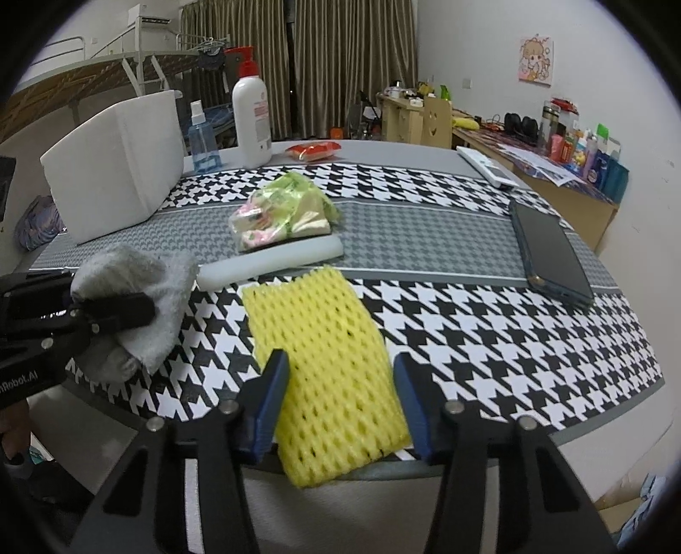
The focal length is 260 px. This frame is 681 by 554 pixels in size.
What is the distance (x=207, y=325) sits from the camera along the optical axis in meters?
0.149

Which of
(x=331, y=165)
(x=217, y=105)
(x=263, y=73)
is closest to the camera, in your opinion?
(x=331, y=165)

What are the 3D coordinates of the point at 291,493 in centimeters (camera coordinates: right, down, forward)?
(-2.1, 8.7, 8.6)

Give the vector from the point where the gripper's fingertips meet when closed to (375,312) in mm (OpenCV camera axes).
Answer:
(20, -23, 28)

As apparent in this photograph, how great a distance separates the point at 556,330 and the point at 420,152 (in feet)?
1.289

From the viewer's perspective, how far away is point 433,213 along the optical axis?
0.247 m

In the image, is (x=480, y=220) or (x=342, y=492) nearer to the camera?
(x=342, y=492)

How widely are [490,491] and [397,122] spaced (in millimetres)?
2675

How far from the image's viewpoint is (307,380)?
117mm

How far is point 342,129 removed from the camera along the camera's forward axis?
2.890 metres

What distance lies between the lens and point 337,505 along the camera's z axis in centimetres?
8.2

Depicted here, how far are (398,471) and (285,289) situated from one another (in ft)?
0.385

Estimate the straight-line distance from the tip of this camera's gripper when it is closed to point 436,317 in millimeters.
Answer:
66

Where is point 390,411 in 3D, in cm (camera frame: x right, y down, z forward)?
(2.2, 5.4, 10.6)

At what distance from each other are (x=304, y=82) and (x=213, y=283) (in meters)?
3.769

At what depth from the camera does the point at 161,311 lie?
12.0cm

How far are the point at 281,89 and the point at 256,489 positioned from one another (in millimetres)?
3962

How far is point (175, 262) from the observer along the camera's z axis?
0.138 meters

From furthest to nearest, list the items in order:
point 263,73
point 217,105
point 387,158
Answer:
point 217,105
point 263,73
point 387,158

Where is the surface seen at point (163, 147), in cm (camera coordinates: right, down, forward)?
(-25.6, -20.6, 26.9)

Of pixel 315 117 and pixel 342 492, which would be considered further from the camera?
pixel 315 117

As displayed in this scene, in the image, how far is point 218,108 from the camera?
2.643 meters

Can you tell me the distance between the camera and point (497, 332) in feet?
0.474

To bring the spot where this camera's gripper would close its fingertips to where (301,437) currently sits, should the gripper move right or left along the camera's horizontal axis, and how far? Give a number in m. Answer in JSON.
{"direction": "left", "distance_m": 0.018}

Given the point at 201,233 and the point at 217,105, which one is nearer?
the point at 201,233

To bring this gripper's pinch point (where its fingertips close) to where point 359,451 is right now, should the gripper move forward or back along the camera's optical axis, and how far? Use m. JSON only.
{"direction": "back", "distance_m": 0.036}
